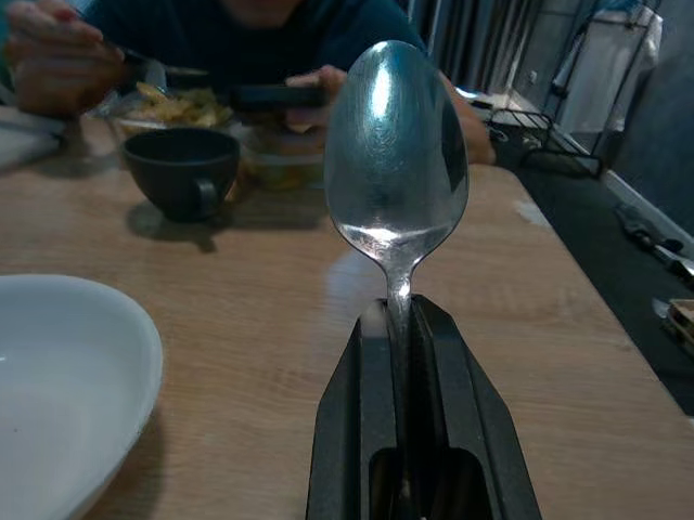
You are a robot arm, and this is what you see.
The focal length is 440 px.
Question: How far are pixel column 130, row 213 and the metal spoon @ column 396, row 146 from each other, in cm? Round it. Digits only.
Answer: 34

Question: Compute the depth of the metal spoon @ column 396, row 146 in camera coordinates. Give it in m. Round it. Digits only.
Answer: 0.12

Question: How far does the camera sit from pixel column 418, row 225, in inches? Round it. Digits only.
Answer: 5

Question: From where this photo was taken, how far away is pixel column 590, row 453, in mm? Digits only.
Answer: 227

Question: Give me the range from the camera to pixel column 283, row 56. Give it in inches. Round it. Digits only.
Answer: 24

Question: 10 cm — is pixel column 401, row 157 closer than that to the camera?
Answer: No.

